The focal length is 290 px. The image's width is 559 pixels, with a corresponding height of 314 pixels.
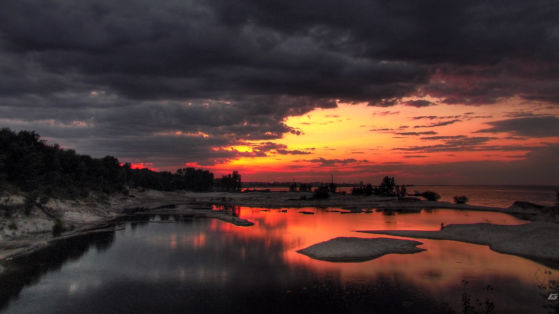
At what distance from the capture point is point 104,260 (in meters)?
30.7

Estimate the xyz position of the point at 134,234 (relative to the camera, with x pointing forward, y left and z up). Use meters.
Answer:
(47.50, 23.52, -12.58)

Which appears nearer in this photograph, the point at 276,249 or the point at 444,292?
the point at 444,292

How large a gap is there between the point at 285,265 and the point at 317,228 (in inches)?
1061

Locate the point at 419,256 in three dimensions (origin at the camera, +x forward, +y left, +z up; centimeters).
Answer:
(3180, -1524, -1082)

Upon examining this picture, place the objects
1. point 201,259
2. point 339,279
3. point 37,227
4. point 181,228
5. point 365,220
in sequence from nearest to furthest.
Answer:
1. point 339,279
2. point 201,259
3. point 37,227
4. point 181,228
5. point 365,220

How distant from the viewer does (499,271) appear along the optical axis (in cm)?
2645

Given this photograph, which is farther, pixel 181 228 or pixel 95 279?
pixel 181 228

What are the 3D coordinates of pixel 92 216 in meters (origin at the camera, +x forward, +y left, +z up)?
(62.97, 40.26, -12.73)

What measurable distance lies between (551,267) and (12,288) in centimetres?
4604

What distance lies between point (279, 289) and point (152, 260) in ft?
52.8

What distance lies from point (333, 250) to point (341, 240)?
3774 mm

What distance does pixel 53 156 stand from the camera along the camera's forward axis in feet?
232

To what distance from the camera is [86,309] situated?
59.9 feet

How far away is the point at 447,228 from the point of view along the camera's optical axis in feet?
152

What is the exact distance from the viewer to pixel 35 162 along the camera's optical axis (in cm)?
5912

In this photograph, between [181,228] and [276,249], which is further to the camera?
[181,228]

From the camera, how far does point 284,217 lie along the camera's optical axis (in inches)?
2904

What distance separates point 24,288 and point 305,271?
21.9 m

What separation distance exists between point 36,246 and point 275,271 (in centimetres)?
2974

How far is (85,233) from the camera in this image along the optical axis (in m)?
46.3

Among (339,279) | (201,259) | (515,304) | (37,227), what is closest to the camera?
(515,304)

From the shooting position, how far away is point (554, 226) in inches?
1356
